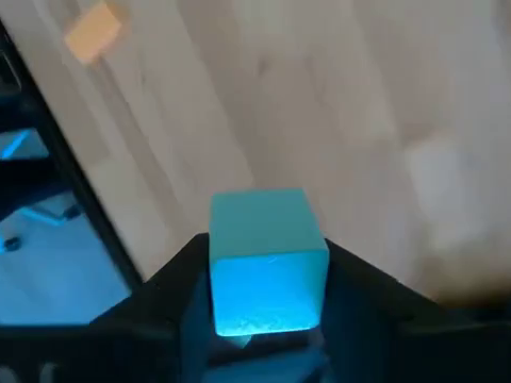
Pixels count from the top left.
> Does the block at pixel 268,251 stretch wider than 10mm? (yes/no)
Yes
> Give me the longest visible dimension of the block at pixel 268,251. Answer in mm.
Around 41mm
